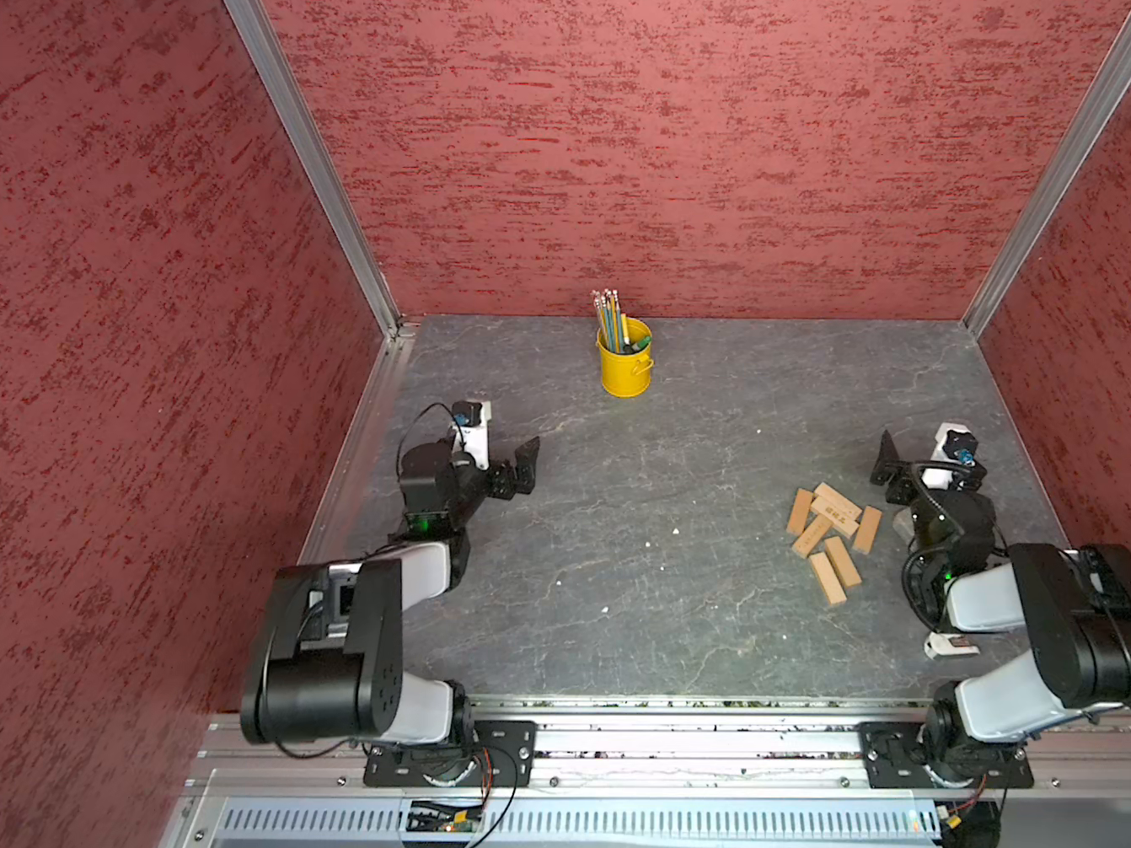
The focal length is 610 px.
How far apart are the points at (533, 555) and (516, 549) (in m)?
0.030
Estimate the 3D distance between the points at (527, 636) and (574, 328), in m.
0.599
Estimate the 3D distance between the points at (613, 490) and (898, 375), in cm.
58.6
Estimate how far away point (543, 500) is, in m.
0.981
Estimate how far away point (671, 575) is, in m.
0.906
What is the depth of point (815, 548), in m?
0.926
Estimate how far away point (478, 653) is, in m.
0.836
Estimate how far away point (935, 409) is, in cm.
111.4
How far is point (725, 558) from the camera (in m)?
0.922
